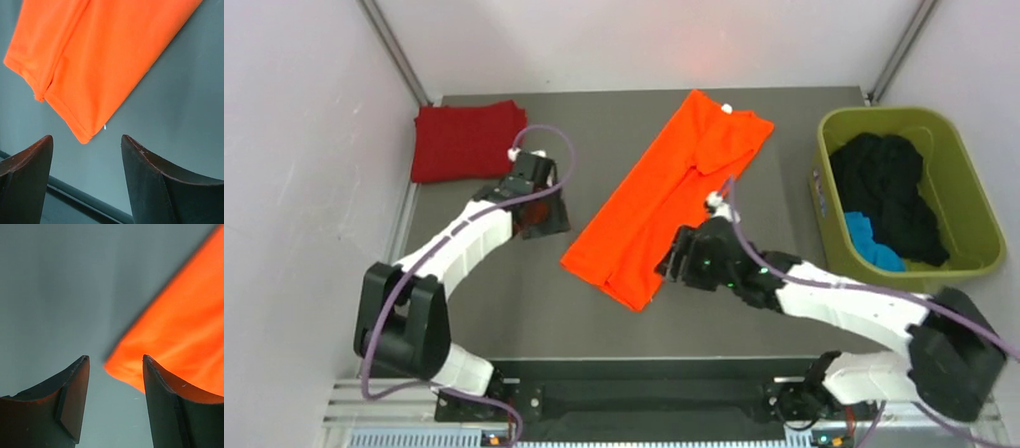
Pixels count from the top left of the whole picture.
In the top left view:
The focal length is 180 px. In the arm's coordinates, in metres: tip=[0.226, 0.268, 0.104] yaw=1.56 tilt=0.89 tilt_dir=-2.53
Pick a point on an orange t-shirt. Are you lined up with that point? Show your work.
Orange t-shirt: at (96, 60)
Going straight down, the gripper lands at: (129, 120)
Error right in the picture ~ -0.041 m
Error up in the picture ~ 0.069 m
Picture right, in the arm's axes = (cos(yaw), sin(yaw)) = (cos(1.56), sin(1.56)) = (0.011, 1.000)
Picture up, in the arm's axes = (-sin(yaw), cos(yaw)) = (-1.000, 0.011)
Move = error right * picture right + error up * picture up = -0.041 * (0.011, 1.000) + 0.069 * (-1.000, 0.011) = (-0.069, -0.040) m
New position = tip + move = (0.226, 0.268) + (-0.069, -0.040) = (0.157, 0.228) m
Distance to move = sqrt((-0.069)**2 + (-0.040)**2) = 0.080 m
Lined up (within 0.02 m)? 0.080 >= 0.02, so no
